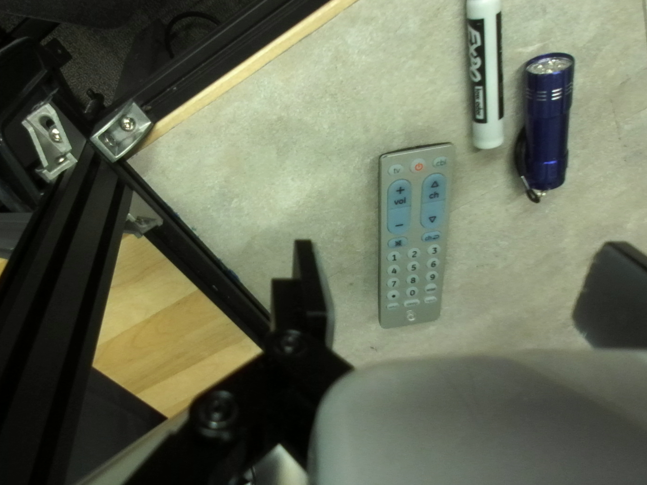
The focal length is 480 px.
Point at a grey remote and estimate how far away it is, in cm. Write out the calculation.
Location: (414, 239)
Edges: (379, 235), (446, 235)
Apparent span = 446 - 379 = 67 px
Real span ~ 4.8 cm
Depth = focal length * real span / apparent span = 480 * 4.8 / 67 = 34.4 cm
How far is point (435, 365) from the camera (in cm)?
8.0
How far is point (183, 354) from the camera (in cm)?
42.3
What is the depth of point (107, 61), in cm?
112.2
